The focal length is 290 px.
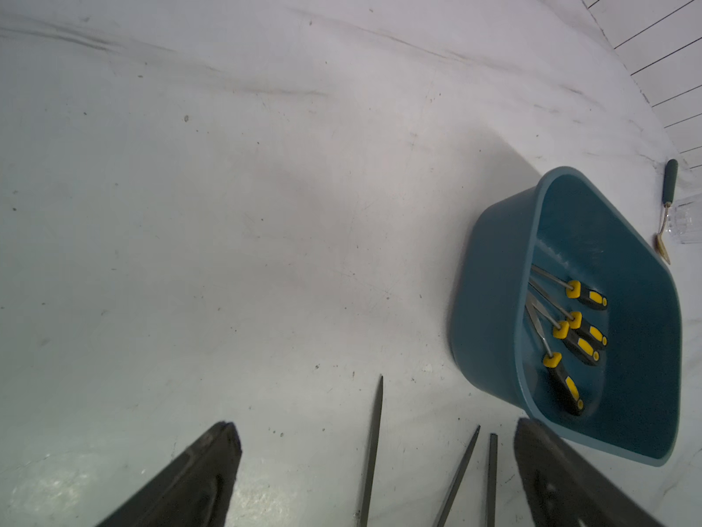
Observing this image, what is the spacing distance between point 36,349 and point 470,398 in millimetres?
250

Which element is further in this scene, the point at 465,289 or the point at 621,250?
the point at 621,250

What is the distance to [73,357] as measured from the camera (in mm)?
128

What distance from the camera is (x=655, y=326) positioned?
28.2 centimetres

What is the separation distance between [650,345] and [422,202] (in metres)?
0.284

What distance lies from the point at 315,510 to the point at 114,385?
11.9 centimetres

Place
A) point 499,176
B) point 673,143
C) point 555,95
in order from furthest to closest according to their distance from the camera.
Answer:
1. point 673,143
2. point 555,95
3. point 499,176

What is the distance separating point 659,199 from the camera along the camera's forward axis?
455 mm

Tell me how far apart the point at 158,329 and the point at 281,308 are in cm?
5.7

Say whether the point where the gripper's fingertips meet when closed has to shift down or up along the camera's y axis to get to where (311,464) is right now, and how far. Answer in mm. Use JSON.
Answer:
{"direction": "down", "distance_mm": 55}

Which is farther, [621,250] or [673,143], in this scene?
[673,143]

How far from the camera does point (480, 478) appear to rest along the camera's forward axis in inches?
8.84

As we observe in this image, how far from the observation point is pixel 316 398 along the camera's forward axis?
172 mm

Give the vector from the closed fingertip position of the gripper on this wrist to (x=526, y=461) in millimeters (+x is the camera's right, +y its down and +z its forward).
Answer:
(49, 6, -7)

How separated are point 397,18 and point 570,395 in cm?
33.5

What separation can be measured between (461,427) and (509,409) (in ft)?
0.190

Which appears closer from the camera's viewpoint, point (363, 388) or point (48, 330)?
point (48, 330)

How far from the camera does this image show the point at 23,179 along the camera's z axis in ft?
0.411

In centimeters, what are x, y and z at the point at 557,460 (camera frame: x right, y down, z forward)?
(5.6, 5.0, 7.7)

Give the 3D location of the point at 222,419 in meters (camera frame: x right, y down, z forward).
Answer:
(-0.063, 0.072, 0.149)

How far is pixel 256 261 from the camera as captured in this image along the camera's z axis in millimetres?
163

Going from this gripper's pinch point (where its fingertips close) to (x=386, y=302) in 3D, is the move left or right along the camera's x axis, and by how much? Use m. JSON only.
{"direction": "right", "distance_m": 0.020}

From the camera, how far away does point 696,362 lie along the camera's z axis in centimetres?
47.6

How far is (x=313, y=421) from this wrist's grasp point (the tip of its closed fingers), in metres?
0.086

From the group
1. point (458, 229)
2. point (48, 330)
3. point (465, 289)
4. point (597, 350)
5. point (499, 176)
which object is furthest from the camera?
point (597, 350)

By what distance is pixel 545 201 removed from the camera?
0.222 metres

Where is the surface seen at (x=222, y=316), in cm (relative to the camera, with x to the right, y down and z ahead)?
(-6.5, 2.5, 15.3)
